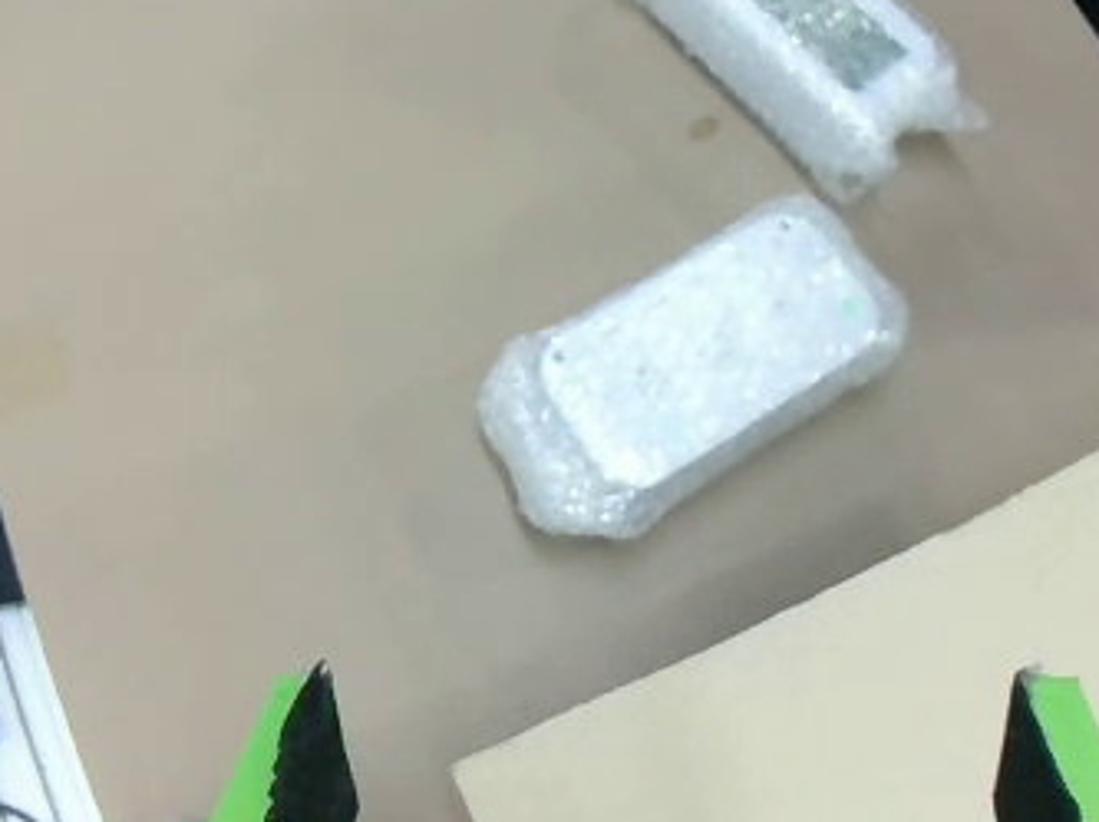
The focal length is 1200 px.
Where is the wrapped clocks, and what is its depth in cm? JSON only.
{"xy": [698, 368], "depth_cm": 45.8}
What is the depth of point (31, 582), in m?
0.451
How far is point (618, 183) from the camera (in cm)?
54.3
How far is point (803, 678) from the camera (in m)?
0.347
